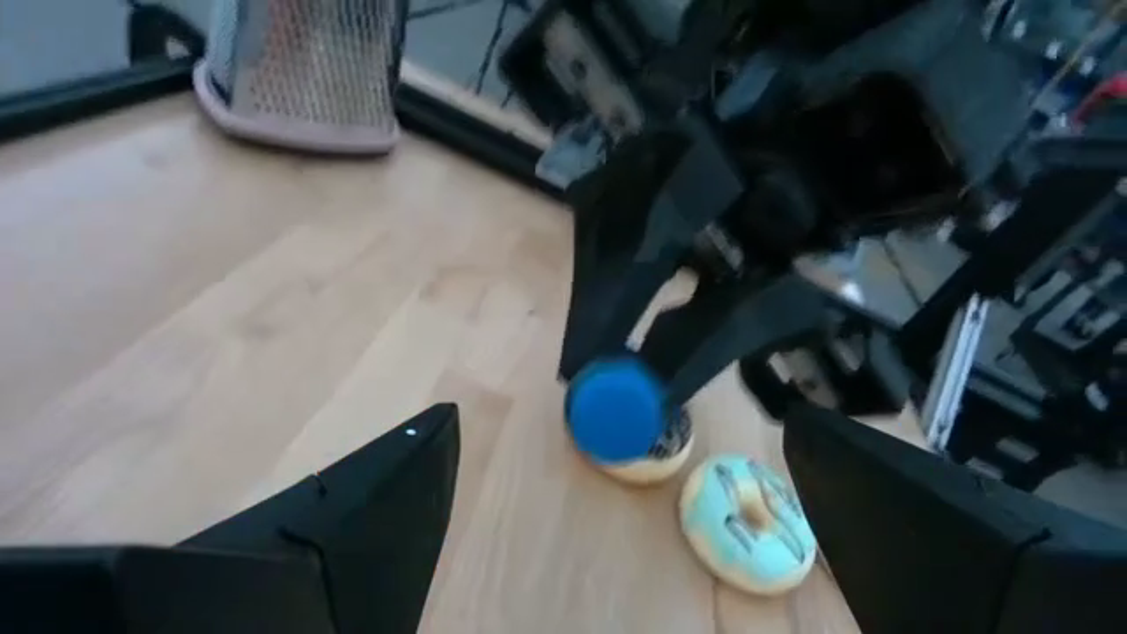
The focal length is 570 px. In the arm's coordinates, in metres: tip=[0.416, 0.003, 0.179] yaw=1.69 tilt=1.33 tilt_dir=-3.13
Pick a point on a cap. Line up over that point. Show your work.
Cap: at (615, 409)
Going straight down, the gripper lands at: (620, 422)
Error right in the image ≈ -0.003 m
Error up in the image ≈ -0.001 m
Image right, in the arm's axes = (cos(yaw), sin(yaw)) = (cos(1.69), sin(1.69)) = (-0.119, 0.993)
Image up, in the arm's axes = (-sin(yaw), cos(yaw)) = (-0.993, -0.119)
Move = error right × image right + error up × image up = -0.003 × (-0.119, 0.993) + (-0.001) × (-0.993, -0.119) = (0.001, -0.003) m
Target = tip + move = (0.416, 0.003) + (0.001, -0.003) = (0.417, 0.000) m
Length of the move = √(0.001² + (-0.003)²) = 0.003 m
Already lined up (within 0.02 m)? 0.003 < 0.02, so yes
